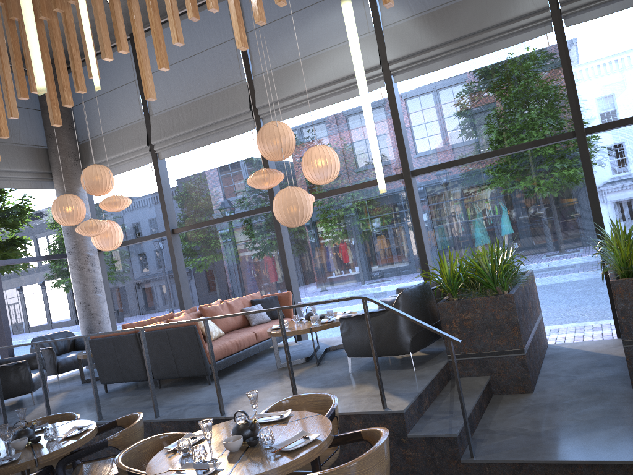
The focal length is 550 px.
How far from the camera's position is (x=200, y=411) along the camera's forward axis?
5.02 m

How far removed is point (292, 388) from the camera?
173 inches

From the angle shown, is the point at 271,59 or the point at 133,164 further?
the point at 133,164

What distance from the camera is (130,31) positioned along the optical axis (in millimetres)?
8999

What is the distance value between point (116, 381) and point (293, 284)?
2.74 meters

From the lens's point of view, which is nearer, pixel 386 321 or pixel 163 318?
pixel 386 321

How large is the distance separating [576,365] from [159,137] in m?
6.83

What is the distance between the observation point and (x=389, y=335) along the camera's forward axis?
5.04 meters

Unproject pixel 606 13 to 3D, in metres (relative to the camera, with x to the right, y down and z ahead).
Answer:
(3.19, -2.46, 6.03)

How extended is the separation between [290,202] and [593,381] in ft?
11.4

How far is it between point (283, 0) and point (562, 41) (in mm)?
3421

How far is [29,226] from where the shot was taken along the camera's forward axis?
1058 centimetres

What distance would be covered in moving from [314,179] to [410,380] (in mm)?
2764

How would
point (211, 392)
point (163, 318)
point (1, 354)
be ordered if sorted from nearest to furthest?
point (211, 392), point (163, 318), point (1, 354)

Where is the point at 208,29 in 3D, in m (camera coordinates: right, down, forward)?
(-1.66, -3.19, 8.41)

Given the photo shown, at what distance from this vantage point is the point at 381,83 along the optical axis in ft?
23.7

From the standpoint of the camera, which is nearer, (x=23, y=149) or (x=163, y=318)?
(x=163, y=318)

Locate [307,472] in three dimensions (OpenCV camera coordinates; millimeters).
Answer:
(-56, 1473, 3433)

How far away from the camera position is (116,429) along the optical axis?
17.4 ft

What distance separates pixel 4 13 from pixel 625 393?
24.4 ft

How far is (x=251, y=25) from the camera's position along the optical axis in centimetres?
807

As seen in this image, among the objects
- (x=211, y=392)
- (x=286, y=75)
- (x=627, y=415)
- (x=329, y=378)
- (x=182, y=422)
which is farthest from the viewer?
(x=286, y=75)

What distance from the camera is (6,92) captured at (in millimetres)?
6355
